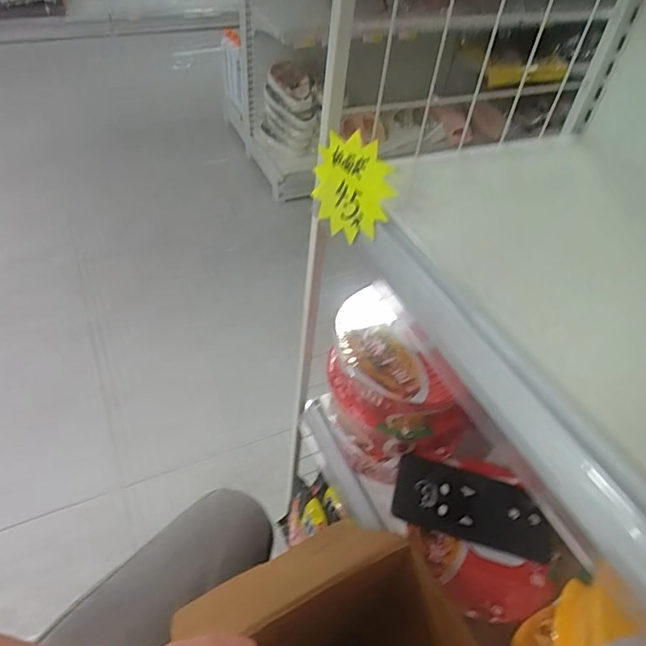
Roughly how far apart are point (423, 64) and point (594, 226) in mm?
220

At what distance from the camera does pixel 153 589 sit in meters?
0.510

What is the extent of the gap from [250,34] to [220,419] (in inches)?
53.80

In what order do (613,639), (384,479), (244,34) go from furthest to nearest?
(244,34) > (384,479) > (613,639)

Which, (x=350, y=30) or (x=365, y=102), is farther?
(x=365, y=102)

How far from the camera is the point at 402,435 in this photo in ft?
1.756

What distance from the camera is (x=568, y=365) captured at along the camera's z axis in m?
0.400

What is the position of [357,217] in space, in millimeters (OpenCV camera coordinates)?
(28, -87, 427)

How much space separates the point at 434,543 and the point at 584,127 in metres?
0.485

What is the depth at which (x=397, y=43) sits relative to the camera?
421mm

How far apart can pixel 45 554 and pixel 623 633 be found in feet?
3.667

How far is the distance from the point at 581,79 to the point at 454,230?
273 millimetres

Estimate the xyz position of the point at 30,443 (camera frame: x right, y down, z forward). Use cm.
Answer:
(-74.2, 30.6, 130.6)

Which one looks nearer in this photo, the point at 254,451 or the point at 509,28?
the point at 509,28

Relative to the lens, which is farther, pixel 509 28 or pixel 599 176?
pixel 599 176

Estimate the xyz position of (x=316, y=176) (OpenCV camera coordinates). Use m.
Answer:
(-0.006, -0.136, 0.475)

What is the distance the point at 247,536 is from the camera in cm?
57.9

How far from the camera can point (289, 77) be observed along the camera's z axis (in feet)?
5.701

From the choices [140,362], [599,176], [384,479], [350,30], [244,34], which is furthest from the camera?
[244,34]

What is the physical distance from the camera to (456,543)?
527mm

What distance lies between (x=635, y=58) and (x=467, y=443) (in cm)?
47.9

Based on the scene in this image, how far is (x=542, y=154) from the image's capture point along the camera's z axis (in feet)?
1.771

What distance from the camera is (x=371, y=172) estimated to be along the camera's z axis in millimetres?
413
